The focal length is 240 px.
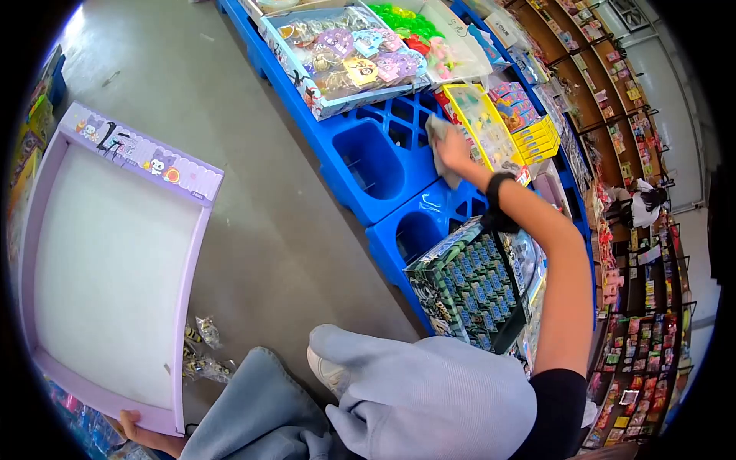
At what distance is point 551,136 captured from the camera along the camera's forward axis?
21.31 inches

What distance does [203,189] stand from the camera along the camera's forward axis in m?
0.208

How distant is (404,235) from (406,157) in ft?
0.564

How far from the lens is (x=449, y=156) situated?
38.4cm

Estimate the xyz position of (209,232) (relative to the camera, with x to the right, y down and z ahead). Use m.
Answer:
(-0.310, 0.013, 0.393)

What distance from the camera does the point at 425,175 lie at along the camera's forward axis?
1.440ft

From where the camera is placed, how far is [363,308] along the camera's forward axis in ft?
1.592

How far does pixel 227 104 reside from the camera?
0.435 meters

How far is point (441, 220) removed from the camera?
44.1 cm

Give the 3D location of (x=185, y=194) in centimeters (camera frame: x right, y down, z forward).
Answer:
(-19.0, -3.3, 19.3)

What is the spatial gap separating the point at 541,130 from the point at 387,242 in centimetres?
58.7

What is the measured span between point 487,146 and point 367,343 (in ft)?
1.812

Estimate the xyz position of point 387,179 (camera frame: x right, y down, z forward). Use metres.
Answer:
(0.041, -0.092, 0.469)

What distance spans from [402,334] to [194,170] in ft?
1.692

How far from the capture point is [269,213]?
1.448 feet

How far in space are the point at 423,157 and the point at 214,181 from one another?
369mm

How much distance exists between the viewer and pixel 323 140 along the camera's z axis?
14.31 inches
